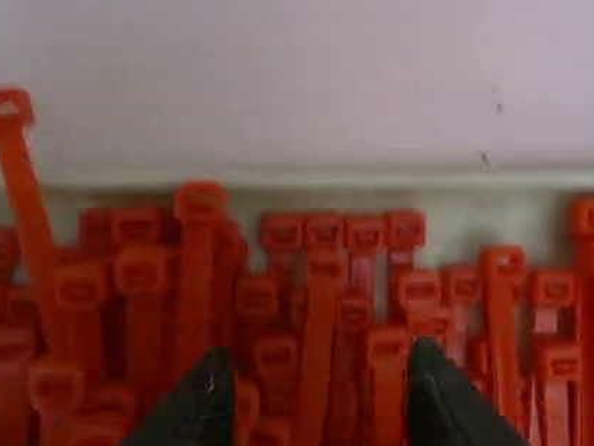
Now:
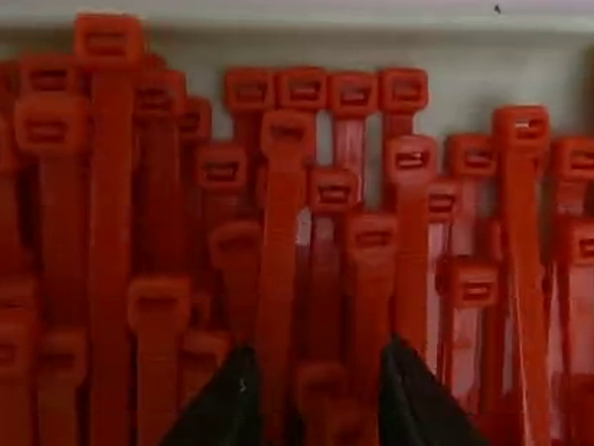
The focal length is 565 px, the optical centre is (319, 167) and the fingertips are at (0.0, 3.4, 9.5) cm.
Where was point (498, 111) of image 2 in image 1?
[483, 249]
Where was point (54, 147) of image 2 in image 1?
[144, 289]
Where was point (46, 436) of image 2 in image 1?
out of view
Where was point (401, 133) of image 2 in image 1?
[406, 267]
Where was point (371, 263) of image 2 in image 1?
[385, 369]
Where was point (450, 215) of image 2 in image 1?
[444, 335]
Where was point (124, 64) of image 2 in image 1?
[210, 221]
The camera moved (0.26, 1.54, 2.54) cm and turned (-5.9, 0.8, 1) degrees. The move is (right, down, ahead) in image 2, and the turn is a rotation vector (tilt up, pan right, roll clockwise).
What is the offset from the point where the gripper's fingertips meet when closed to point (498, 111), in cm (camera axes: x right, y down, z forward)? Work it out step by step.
Match in image 1: (483, 249)
Lens distortion: small
With the camera's turn undone = (483, 249) rotated by (5.9, -0.8, -1) degrees = (474, 187)
Parallax in y = 187 - 111 = 76 px
Pixels from centre = 187 - 167 = 20 px
Depth = (focal length · move down - pixels from centre · move ahead) / parallax = (565 · 1.54 - 20 · 2.54) / 76 = (870.1 - 50.8) / 76 = 819.3 / 76 = 10.8 cm
Right of the camera = (x - centre x) · depth / focal length = (498 - 319) · 10.8 / 565 = 3.4 cm
Down from the camera = (y - centre y) · depth / focal length = (111 - 167) · 10.8 / 565 = -1.1 cm
Offset = (right, down, depth) - fingertips = (3.4, -1.1, 10.8) - (0.0, 3.4, 9.5) = (3.4, -4.5, 1.3) cm
Between the fingers? no
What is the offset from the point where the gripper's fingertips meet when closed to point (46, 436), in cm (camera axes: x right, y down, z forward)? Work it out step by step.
Match in image 1: out of view, so can't triangulate
Estimated depth ≈ 8.7 cm
Right of the camera = (x - centre x) · depth / focal length = (46 - 319) · 8.7 / 565 = -4.2 cm
Down from the camera = (y - centre y) · depth / focal length = (436 - 167) · 8.7 / 565 = 4.1 cm
Offset = (right, down, depth) - fingertips = (-4.2, 4.1, 8.7) - (0.0, 3.4, 9.5) = (-4.2, 0.7, -0.8) cm
Between the fingers? maybe
